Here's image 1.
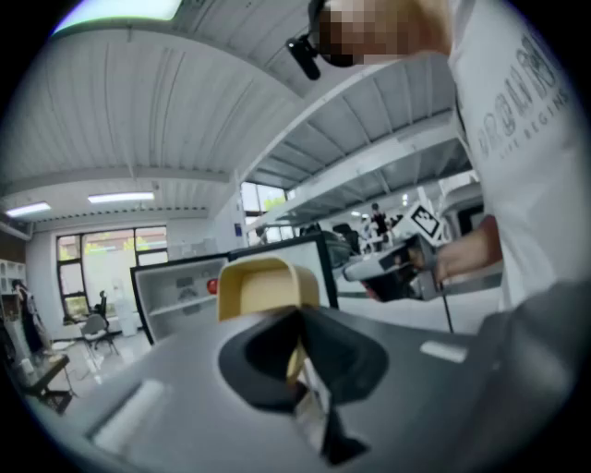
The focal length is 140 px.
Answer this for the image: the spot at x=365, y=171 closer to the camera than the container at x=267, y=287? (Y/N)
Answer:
N
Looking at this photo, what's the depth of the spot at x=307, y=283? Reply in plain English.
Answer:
The depth of the spot at x=307, y=283 is 5.1 inches.
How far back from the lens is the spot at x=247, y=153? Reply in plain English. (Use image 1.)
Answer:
The spot at x=247, y=153 has a depth from the camera of 82.1 inches.
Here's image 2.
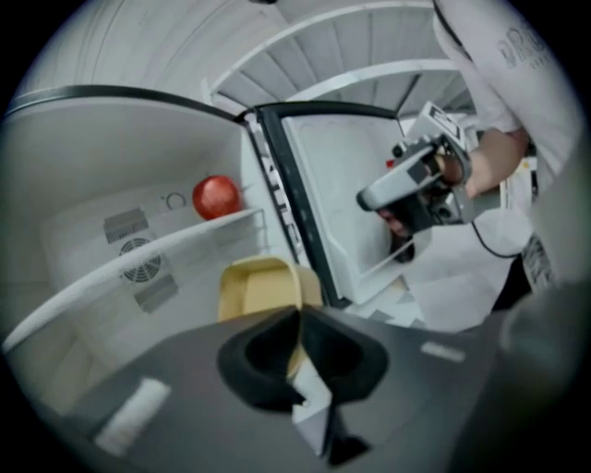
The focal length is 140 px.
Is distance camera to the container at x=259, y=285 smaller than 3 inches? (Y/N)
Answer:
N
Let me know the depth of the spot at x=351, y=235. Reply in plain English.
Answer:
In camera coordinates, the spot at x=351, y=235 has a depth of 11.0 inches.
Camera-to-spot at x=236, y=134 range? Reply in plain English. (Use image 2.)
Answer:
The estimated depth of the spot at x=236, y=134 from the camera is 8.2 inches.
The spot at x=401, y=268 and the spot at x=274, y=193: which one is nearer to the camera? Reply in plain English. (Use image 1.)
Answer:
Of the spot at x=401, y=268 and the spot at x=274, y=193, the lower depth value goes to the spot at x=401, y=268.
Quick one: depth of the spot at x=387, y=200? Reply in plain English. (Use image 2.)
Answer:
The spot at x=387, y=200 appears at a camera distance of 4.7 inches.
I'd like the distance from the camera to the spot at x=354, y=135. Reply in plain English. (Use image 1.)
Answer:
Along the camera's viewing axis, the spot at x=354, y=135 is 32.3 inches out.
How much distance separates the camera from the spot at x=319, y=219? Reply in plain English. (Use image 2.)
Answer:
The estimated depth of the spot at x=319, y=219 from the camera is 9.3 inches.
